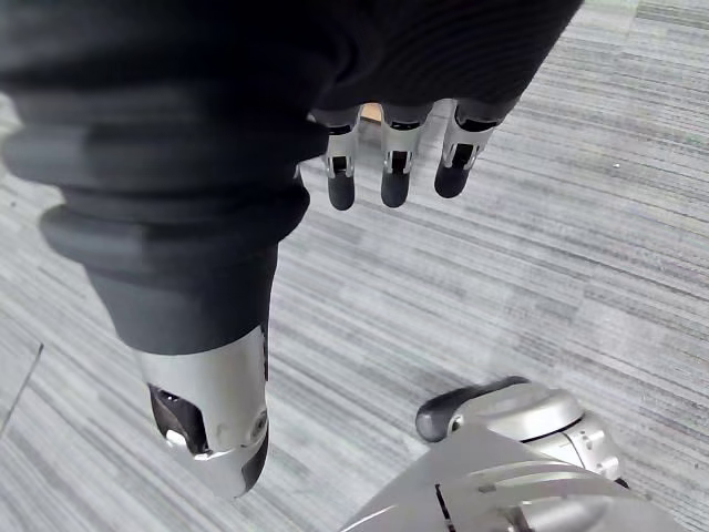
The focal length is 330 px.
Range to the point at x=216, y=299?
I'd say 6.0 cm.
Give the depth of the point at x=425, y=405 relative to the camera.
Roughly 54.4 cm from the viewpoint.
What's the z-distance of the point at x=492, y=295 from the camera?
It's roughly 56.1 cm from the lens.
